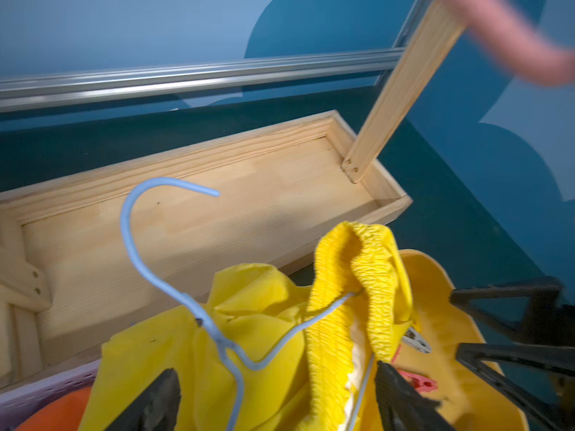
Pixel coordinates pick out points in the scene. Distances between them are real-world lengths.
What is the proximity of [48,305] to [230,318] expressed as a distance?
0.853ft

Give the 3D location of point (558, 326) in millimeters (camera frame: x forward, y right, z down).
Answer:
(212, 232, 89)

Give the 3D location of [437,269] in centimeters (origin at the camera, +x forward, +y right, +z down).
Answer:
(35.4, 21.5, 7.4)

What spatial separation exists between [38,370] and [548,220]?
2.664 feet

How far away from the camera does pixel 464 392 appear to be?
0.32 m

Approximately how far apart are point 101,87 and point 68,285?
28.4 centimetres

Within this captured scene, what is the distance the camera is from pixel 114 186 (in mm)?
338

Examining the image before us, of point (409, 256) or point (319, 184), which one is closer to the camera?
point (409, 256)

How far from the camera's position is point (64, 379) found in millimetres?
186

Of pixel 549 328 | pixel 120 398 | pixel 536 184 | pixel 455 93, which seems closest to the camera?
pixel 120 398

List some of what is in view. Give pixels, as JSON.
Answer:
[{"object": "blue hanger", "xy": [216, 338]}]

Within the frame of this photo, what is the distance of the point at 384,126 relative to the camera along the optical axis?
0.39 metres

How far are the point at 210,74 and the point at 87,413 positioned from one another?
1.535 feet

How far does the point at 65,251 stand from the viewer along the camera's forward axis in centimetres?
30.0

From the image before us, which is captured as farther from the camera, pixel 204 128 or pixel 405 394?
pixel 204 128

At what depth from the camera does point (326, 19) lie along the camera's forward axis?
1.680ft

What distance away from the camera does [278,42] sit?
1.638 feet

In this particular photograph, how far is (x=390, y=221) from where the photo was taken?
1.495ft
